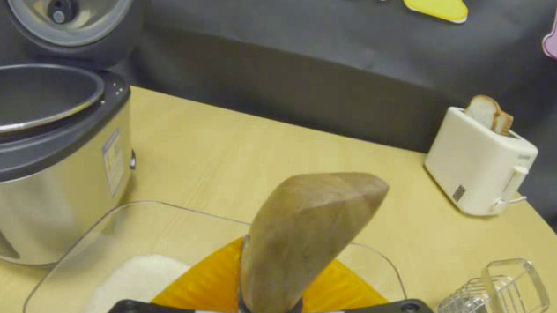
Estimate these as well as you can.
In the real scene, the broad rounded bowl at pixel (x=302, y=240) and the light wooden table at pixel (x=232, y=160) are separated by 399 mm, point to point.
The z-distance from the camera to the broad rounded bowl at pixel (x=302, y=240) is 79 mm.
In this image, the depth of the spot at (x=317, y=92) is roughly 651 mm.
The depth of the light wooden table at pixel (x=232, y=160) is 469 mm.
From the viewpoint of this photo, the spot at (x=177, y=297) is 91 mm away.
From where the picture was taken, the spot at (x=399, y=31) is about 530 mm away.
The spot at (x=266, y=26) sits 608 mm from the camera.
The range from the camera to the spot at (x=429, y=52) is 528 mm.
